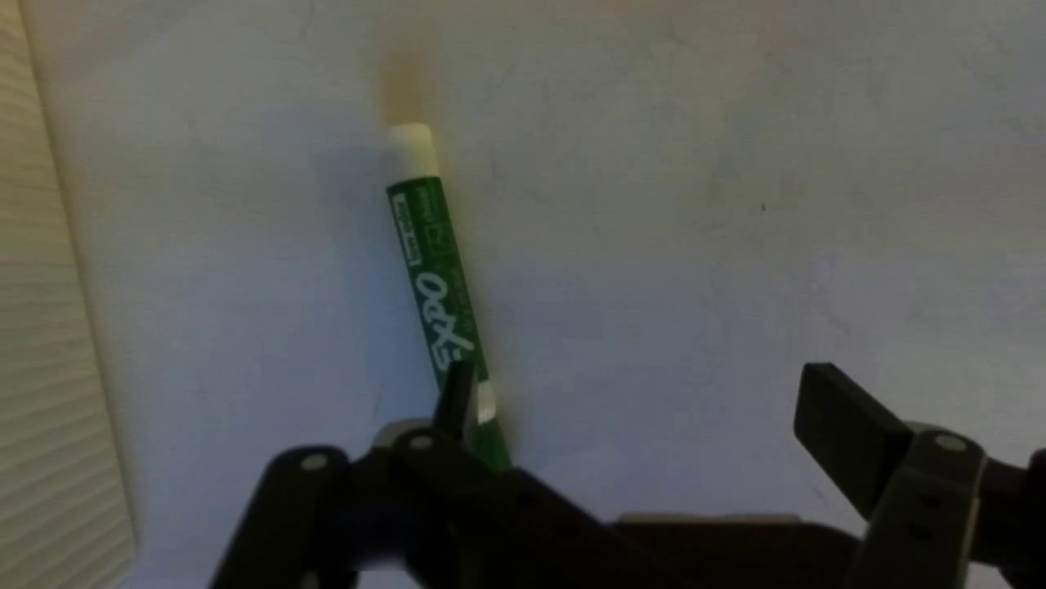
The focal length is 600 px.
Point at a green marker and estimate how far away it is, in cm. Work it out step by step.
Pixel: (415, 189)
Opposite edges: (416, 305), (467, 293)
Span in pixels = √((467 - 416)² + (305 - 293)²) = 52 px
True span ≈ 1.6 cm
Depth = focal length × true span / span in pixels = 600 × 1.6 / 52 = 18.5 cm
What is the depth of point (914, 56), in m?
0.182
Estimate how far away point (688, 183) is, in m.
0.189
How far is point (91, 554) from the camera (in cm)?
19.6
